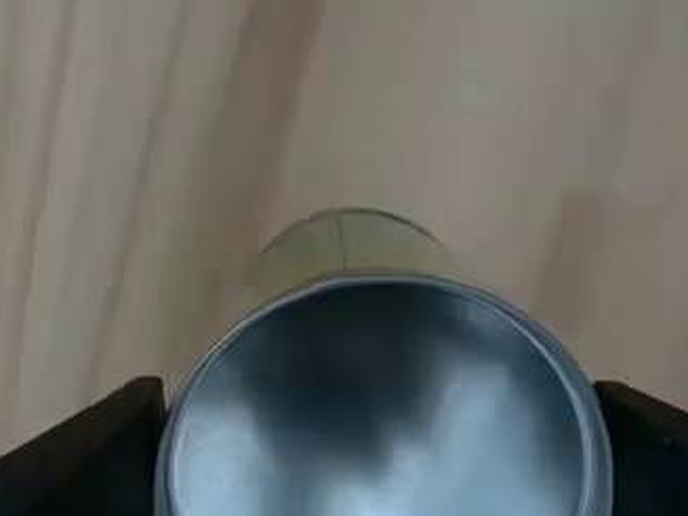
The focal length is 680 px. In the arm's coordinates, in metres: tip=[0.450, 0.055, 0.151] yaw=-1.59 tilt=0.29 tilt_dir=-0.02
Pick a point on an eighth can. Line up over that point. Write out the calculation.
Eighth can: at (379, 468)
Spot straight below the gripper: (393, 420)
Error right in the picture: about -0.002 m
Error up in the picture: about -0.006 m
Picture right, in the arm's axes = (cos(yaw), sin(yaw)) = (cos(-1.59), sin(-1.59)) = (-0.019, -1.000)
Picture up, in the arm's axes = (-sin(yaw), cos(yaw)) = (1.000, -0.019)
Move = error right * picture right + error up * picture up = -0.002 * (-0.019, -1.000) + (-0.006) * (1.000, -0.019) = (-0.006, 0.002) m
Goal = tip + move = (0.450, 0.055) + (-0.006, 0.002) = (0.444, 0.057) m
Length of the move = sqrt((-0.006)^2 + 0.002^2) = 0.006 m
Lined up before moving (within 0.02 m)? 0.006 < 0.02, so yes
